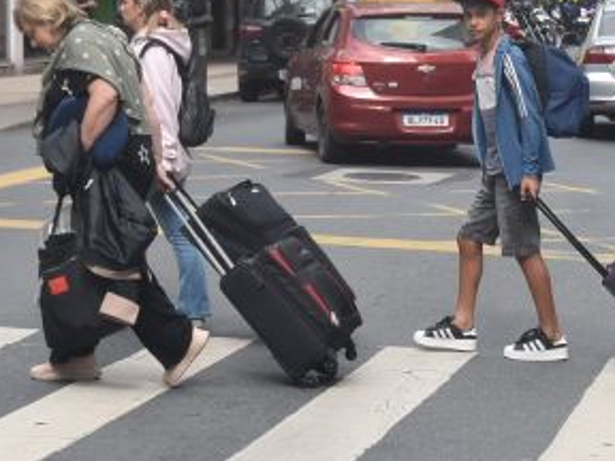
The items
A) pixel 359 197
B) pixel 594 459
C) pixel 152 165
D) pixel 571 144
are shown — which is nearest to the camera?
pixel 594 459

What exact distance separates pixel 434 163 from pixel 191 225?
9358 mm

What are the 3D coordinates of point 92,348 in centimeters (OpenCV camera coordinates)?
(-96, 53, 826)

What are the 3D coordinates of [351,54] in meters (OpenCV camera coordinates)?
(0.42, -1.70, 17.57)

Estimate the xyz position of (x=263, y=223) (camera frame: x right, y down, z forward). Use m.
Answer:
(-0.20, -0.04, 8.60)

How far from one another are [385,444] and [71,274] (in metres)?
1.70

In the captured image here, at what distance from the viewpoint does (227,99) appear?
2877 cm

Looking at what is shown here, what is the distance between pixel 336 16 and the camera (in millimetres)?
18393

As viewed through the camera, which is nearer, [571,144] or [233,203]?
[233,203]

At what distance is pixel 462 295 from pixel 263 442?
85.2 inches

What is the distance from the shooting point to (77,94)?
26.3 feet

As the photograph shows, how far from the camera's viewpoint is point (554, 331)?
8.87m

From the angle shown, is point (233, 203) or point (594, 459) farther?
point (233, 203)

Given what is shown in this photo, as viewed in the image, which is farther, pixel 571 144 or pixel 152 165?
pixel 571 144

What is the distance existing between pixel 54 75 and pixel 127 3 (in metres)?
1.29

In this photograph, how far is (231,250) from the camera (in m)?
8.66

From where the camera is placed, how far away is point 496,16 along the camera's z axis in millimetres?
8684

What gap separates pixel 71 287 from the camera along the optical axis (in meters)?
8.02

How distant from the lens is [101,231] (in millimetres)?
7951

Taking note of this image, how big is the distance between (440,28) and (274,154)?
2302mm

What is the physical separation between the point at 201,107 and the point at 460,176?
7.76 meters

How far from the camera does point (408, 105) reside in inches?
682

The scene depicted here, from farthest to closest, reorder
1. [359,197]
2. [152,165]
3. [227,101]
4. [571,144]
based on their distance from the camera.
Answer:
[227,101], [571,144], [359,197], [152,165]
